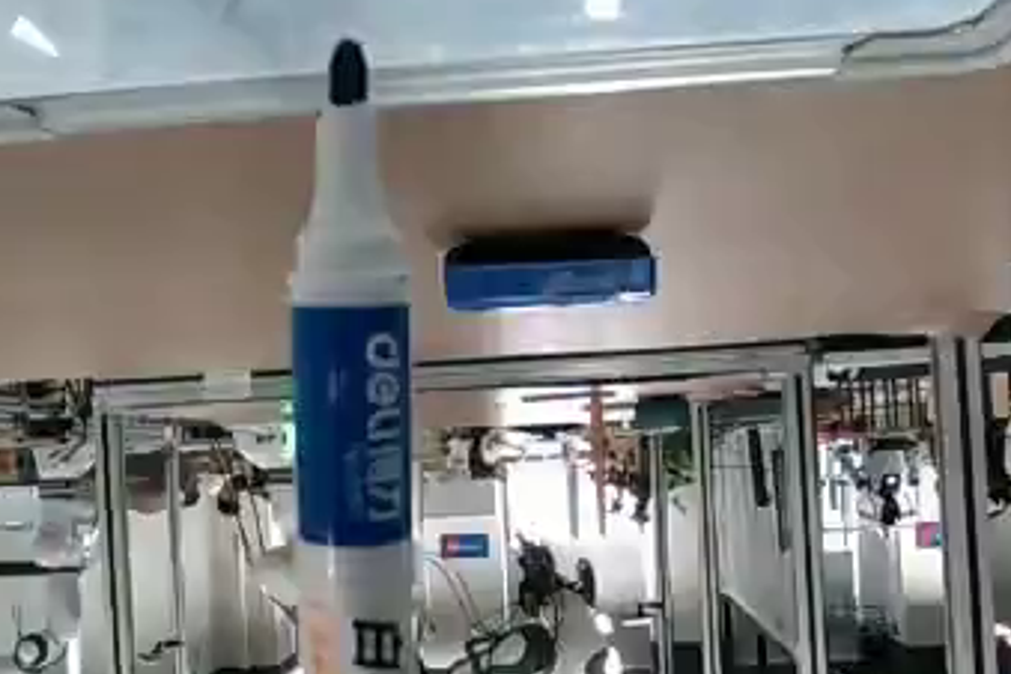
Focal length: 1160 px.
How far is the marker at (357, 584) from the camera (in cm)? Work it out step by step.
Actual size ~ 1.3 cm
Edges: (303, 585), (413, 583)
Size in pixels = sqrt((413 - 303)**2 + (585 - 583)**2) = 110 px
Depth = focal length * actual size / size in pixels = 1160 * 1.3 / 110 = 13.7 cm
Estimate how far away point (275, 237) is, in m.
0.52
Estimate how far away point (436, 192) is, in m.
0.46
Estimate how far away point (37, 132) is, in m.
0.31
